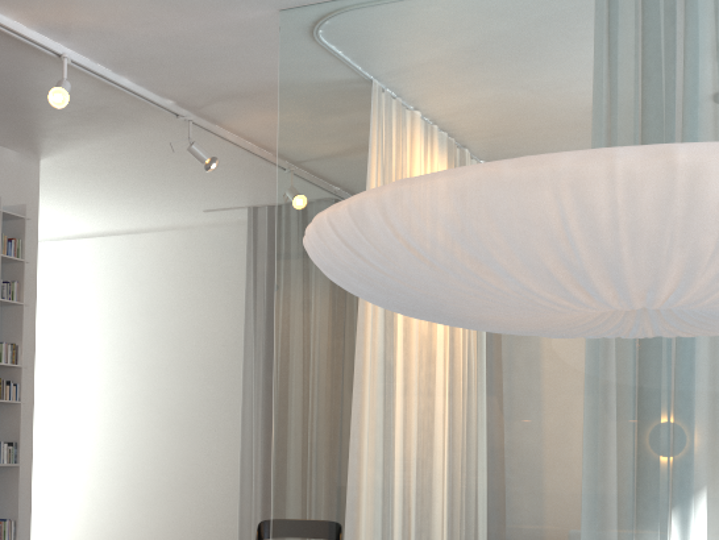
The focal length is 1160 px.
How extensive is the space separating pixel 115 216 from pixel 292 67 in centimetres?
399

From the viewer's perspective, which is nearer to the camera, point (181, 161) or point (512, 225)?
point (512, 225)

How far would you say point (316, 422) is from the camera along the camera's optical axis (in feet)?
13.5

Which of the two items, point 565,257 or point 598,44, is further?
point 598,44

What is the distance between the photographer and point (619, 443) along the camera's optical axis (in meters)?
3.72

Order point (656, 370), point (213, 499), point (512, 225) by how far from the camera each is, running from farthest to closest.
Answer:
point (213, 499)
point (656, 370)
point (512, 225)

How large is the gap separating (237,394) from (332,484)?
3.99 metres

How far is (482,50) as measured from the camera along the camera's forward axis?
13.4 feet

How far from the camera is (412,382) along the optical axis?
4008 mm

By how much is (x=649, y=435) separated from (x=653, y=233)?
1.82m

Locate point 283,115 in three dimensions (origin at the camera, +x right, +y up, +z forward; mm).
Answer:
(-282, 562, 4361)

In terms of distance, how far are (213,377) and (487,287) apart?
598 cm

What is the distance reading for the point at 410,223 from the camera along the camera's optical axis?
2.15m

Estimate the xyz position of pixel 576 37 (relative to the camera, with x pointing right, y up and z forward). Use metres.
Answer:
(0.69, 0.74, 3.98)

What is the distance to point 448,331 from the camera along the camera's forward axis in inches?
157

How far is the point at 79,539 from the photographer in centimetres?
832

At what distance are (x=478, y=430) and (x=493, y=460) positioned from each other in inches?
4.4

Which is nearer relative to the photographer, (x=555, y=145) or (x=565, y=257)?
(x=565, y=257)

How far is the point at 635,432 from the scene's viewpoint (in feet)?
12.1

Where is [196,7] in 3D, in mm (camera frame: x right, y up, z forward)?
(-603, 961, 4391)

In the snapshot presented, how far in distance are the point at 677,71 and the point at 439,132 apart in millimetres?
776

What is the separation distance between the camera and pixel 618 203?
6.44 ft

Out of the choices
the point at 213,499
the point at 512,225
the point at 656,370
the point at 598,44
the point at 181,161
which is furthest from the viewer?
the point at 213,499
